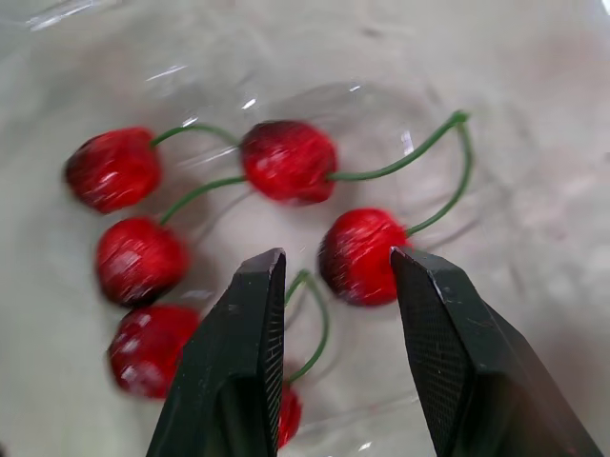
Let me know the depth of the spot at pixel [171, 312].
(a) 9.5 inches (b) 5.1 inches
(b) 5.1 inches
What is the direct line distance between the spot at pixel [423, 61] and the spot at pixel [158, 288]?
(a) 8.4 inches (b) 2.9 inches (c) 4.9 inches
(c) 4.9 inches
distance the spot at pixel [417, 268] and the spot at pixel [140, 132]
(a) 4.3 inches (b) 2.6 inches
(a) 4.3 inches
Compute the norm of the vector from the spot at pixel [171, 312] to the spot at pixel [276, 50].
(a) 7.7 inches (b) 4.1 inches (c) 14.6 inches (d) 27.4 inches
(b) 4.1 inches
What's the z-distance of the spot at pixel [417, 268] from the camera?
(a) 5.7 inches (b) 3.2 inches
(b) 3.2 inches
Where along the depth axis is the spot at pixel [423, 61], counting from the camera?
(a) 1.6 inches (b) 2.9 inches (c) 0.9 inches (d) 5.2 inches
(d) 5.2 inches
